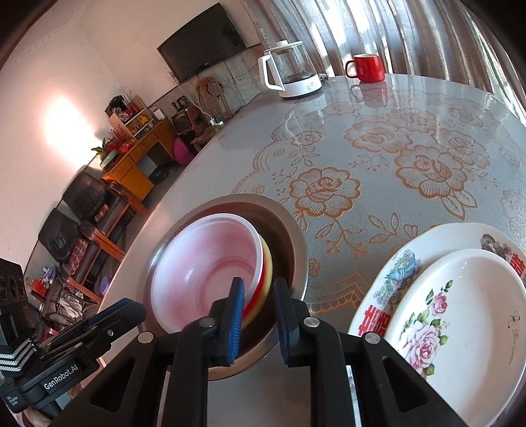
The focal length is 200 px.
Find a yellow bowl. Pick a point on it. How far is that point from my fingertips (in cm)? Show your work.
Where the fingertips would meet: at (259, 285), depth ~ 12.9 cm
Yellow bowl: at (268, 263), depth ~ 13.9 cm
Forward = object depth - fingertip depth = 13.9 - 12.9 = 1.0 cm
Right of the fingertips ~ 0.6 cm
Down from the fingertips ~ -1.3 cm
Distance = sqrt(forward**2 + right**2 + down**2) = sqrt(1.0**2 + 0.6**2 + (-1.3)**2) = 1.7 cm
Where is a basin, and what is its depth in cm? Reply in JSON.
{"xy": [296, 243], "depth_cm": 14.3}
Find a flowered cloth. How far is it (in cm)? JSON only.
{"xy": [394, 158], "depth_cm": 21.6}
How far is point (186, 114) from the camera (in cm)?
210.1
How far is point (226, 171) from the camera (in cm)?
35.8
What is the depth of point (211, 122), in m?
1.977
